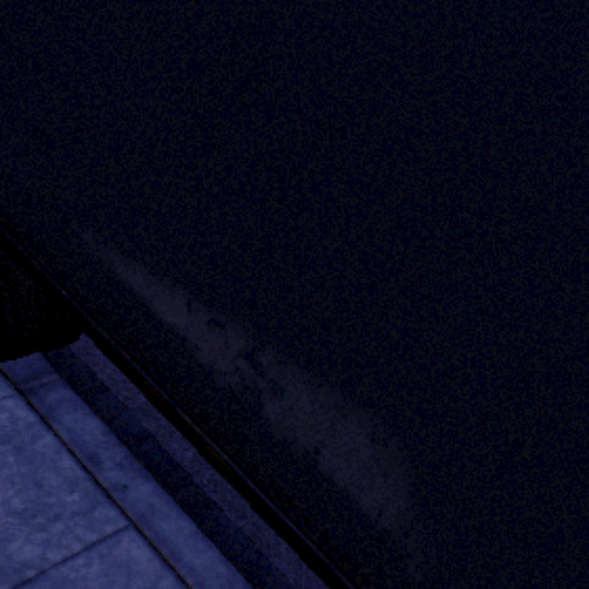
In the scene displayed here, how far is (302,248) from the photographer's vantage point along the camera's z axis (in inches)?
103

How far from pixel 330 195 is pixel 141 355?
1455mm

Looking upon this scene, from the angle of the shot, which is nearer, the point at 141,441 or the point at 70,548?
the point at 70,548

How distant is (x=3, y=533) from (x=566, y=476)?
2957 millimetres

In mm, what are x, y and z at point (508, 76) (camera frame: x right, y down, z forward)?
(589, -576, 2044)

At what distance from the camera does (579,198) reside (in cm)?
197

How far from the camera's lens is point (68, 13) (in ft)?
10.5

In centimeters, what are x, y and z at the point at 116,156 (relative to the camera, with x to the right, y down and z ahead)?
(-82, -60, 321)

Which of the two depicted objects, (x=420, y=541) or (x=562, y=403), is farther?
(x=420, y=541)

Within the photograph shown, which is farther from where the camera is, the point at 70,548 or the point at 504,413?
the point at 70,548

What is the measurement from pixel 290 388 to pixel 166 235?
0.91m

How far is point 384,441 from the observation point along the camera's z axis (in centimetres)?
254

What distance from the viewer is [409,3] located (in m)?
2.19

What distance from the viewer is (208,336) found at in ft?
10.1

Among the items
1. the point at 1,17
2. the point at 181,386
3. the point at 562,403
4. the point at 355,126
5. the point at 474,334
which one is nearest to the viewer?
the point at 562,403

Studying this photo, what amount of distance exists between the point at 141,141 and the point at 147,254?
0.49 m

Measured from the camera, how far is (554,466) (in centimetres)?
213

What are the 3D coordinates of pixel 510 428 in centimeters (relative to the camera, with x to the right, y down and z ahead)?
(71, 46, 220)

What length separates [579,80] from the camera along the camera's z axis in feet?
6.33

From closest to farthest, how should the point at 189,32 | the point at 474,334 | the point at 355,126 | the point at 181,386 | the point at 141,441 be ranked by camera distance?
the point at 474,334 → the point at 355,126 → the point at 189,32 → the point at 181,386 → the point at 141,441

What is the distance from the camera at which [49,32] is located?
3331 millimetres

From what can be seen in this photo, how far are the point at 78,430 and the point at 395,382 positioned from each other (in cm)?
261

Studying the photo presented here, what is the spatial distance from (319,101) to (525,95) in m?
0.71
